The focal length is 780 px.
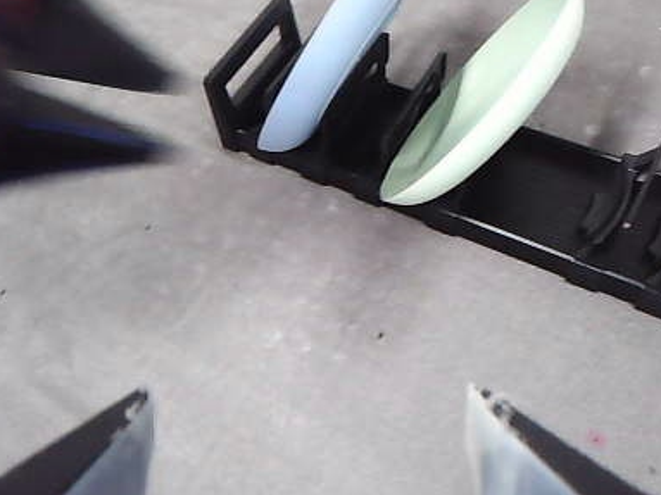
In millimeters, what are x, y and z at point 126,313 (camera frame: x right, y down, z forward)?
(-155, 50, 591)

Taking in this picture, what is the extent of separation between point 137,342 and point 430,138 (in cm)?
26.5

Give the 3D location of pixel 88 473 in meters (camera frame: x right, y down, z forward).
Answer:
(-0.030, 0.028, 0.097)

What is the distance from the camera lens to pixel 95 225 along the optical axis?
25.20 inches

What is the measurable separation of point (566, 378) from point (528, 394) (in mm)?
28

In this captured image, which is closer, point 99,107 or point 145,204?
point 145,204

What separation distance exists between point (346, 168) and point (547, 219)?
0.162 meters

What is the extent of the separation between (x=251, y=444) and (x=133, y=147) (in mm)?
265

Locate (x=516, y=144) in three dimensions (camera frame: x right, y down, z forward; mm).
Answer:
(151, -84, 633)

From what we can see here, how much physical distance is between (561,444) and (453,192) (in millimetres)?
495

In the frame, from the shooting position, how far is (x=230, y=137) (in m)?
0.656

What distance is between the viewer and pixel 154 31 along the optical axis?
0.765 meters

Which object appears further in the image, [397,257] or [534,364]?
[397,257]

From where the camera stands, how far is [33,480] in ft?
0.306

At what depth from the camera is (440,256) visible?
594 millimetres

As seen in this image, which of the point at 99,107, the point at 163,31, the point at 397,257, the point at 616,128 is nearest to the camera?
the point at 397,257

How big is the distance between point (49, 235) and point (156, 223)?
88mm

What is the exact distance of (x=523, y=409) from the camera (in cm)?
52.1

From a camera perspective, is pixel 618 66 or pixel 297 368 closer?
pixel 297 368

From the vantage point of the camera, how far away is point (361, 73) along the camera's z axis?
63.0cm

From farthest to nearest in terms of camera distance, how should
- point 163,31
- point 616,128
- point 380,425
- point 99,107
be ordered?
point 163,31 > point 99,107 > point 616,128 > point 380,425

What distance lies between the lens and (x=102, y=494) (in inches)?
4.04

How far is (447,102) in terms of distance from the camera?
1.942 ft
